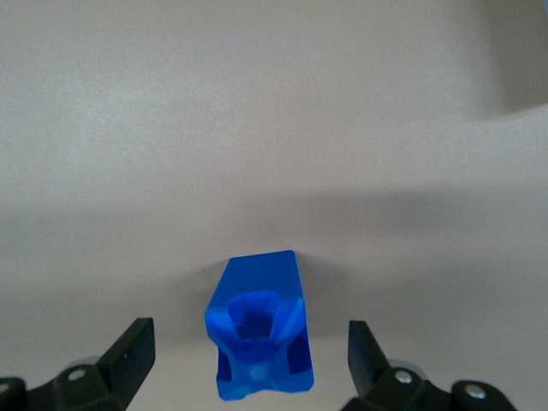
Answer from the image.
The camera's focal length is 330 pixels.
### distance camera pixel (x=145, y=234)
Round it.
22 cm

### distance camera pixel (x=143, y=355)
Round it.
13 cm

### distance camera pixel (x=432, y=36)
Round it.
20 cm

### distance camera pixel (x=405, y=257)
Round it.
22 cm

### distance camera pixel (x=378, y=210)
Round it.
22 cm

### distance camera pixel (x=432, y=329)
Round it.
23 cm

